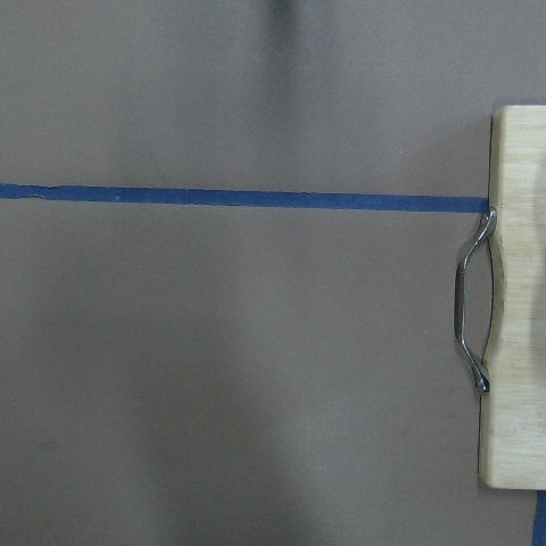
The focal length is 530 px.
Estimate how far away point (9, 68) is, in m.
0.347
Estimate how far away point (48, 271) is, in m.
0.353
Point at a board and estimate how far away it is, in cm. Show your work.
Position in the image: (545, 412)
Endpoints: (544, 106), (544, 488)
Apparent span = 488 - 106 = 382 px
Physical span ≈ 23.8 cm
Distance from the camera = focal length * physical span / apparent span = 530 * 23.8 / 382 = 33.0 cm
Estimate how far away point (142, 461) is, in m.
0.356
